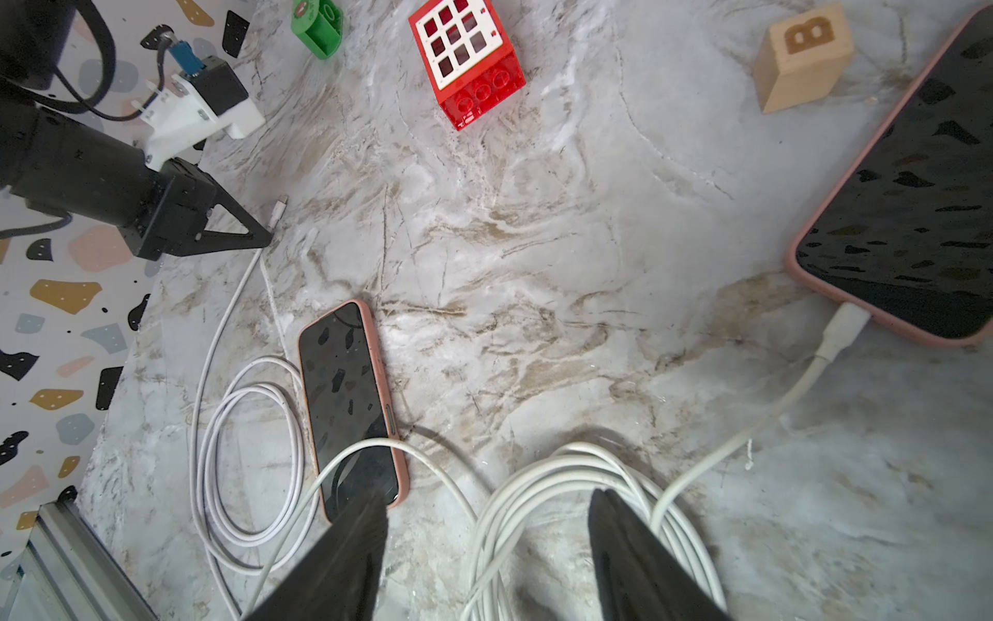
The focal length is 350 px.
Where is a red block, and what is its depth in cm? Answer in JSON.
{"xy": [460, 35], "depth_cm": 26.0}
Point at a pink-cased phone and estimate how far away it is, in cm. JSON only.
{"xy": [832, 290], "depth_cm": 16.7}
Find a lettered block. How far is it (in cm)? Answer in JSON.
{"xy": [808, 48], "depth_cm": 17.2}
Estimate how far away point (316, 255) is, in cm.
32.5
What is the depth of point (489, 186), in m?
0.264
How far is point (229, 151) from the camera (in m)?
0.420
